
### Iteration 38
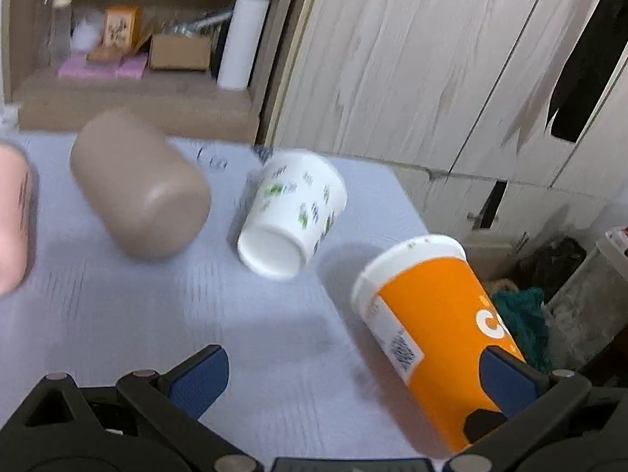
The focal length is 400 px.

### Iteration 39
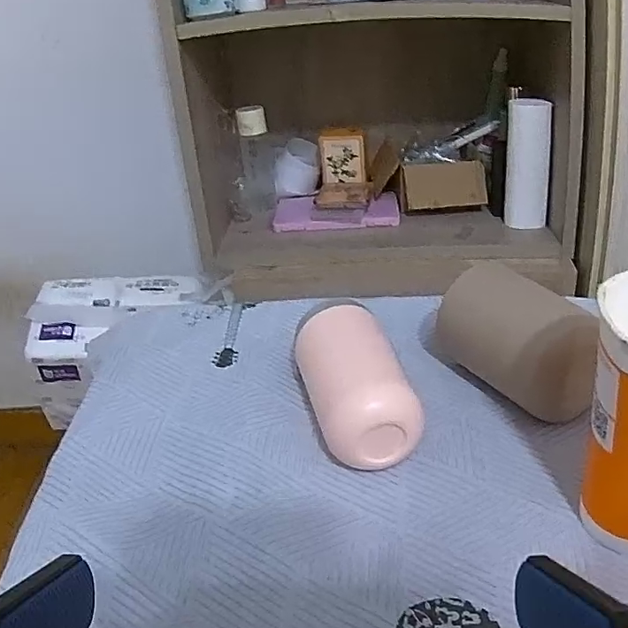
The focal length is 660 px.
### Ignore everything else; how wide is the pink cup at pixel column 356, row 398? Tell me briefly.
Approximately 6.0 cm.

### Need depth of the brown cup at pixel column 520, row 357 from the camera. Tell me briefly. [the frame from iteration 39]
It's about 39.1 cm away.

